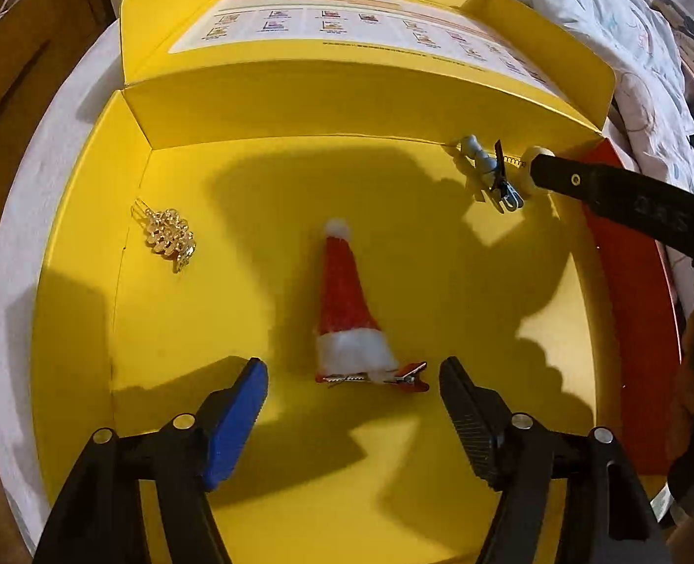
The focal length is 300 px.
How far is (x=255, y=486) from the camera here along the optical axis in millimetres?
107

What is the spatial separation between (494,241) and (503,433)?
0.12m

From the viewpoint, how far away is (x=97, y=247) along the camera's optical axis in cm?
10.8

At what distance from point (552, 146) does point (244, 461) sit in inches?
10.67

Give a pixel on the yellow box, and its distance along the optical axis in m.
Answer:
[100,308], 0.109 m

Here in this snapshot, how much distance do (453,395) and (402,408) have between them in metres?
0.03

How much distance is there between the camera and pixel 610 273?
6.44 inches

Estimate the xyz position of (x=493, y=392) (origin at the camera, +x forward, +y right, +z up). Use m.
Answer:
(0.085, 0.047, -0.035)

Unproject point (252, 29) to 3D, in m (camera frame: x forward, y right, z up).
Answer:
(0.131, -0.057, 0.153)

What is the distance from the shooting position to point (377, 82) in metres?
0.13

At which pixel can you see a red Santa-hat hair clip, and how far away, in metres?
[349,308], 0.113 metres

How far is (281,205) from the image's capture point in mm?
148

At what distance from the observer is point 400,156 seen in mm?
168

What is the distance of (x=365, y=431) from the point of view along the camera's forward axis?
12.0 cm

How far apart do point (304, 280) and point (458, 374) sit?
0.256 feet

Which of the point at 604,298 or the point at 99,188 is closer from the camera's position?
the point at 99,188

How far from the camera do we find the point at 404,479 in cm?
11.5

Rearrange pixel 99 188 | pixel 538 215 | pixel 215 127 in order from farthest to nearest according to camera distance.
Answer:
pixel 538 215 > pixel 215 127 > pixel 99 188

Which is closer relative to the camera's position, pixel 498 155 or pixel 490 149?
pixel 498 155
